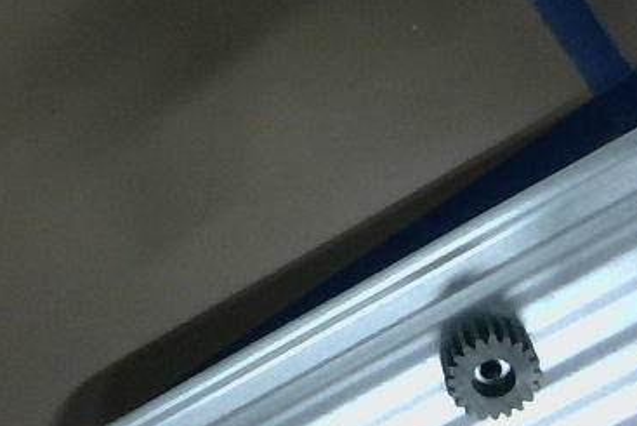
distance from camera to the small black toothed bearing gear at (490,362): 18 centimeters
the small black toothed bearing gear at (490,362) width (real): 2 centimeters
